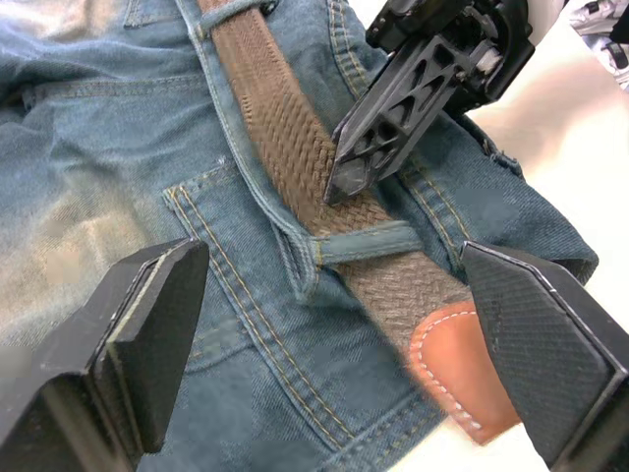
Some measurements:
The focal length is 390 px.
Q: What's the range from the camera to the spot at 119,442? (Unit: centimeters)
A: around 6.1 cm
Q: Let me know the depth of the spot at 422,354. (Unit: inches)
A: around 4.5 in
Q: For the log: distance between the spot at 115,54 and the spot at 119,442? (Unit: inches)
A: around 8.9 in
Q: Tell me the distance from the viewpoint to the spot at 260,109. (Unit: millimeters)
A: around 180 mm
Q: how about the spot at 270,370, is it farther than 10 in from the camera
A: no
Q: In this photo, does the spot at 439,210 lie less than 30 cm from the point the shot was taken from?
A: yes
